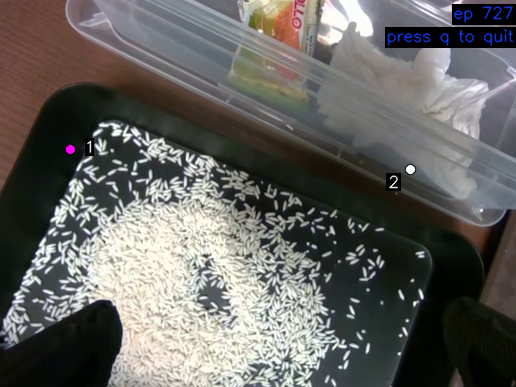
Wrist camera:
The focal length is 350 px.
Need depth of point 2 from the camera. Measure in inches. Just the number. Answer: 9.1
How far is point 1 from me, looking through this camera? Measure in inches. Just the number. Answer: 8.9
